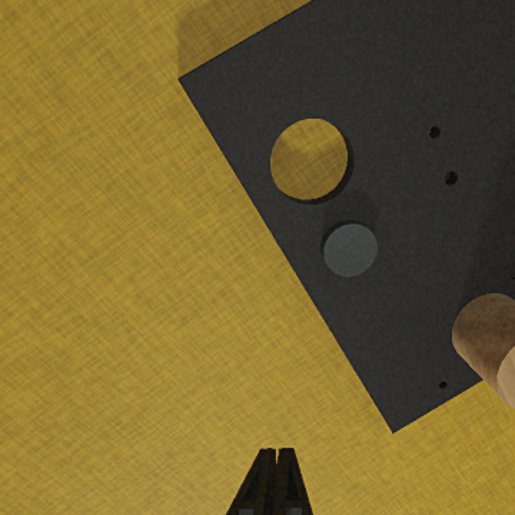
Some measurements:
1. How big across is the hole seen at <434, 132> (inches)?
0.2 inches
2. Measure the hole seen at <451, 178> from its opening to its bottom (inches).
0.3 inches
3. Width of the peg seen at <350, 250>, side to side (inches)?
0.9 inches
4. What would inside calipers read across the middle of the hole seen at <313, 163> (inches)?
1.3 inches
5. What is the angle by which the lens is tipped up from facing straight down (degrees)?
20°
